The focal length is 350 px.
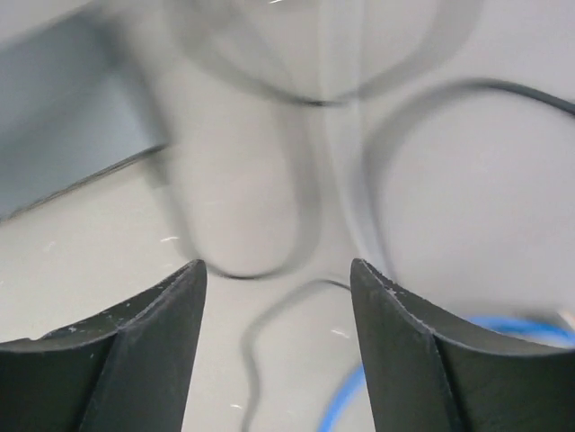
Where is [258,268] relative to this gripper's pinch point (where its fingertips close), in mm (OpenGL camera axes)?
(-19, -19, -129)

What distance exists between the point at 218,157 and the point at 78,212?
0.116 meters

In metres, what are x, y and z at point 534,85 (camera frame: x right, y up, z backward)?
(0.189, 0.103, -0.267)

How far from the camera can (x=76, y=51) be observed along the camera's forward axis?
0.232 metres

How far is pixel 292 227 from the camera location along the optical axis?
27.4 centimetres

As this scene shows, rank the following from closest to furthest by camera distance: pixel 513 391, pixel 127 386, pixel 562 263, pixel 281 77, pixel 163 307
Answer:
pixel 513 391, pixel 127 386, pixel 163 307, pixel 281 77, pixel 562 263

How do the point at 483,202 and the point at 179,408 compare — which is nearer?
the point at 179,408

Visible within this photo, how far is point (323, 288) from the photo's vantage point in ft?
0.923

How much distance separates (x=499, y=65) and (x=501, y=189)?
0.310ft

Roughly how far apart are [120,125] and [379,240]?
207 millimetres

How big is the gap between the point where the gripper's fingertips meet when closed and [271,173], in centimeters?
13.2

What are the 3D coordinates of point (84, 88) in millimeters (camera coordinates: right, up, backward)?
(-136, 87, -234)

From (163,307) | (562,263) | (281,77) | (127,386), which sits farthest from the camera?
(562,263)

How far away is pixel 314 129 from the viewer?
26.6 centimetres

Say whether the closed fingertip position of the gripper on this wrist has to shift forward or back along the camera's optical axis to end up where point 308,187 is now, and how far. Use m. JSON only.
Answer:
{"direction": "forward", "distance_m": 0.122}

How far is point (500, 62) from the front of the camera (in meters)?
0.264

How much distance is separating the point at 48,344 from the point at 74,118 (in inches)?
8.56

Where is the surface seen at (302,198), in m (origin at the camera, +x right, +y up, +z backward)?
(0.011, 0.016, -0.272)

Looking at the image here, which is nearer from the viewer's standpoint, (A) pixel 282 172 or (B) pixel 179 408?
(B) pixel 179 408

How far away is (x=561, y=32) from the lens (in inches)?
10.35

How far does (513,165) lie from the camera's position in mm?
274

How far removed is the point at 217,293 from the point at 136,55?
0.189m

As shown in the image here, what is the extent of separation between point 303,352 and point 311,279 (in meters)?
0.062

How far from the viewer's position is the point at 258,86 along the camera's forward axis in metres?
0.261

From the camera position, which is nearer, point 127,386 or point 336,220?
point 127,386

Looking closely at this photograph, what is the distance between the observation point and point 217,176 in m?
0.268

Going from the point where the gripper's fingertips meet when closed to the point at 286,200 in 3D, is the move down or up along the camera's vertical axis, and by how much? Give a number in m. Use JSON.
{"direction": "up", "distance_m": 0.035}
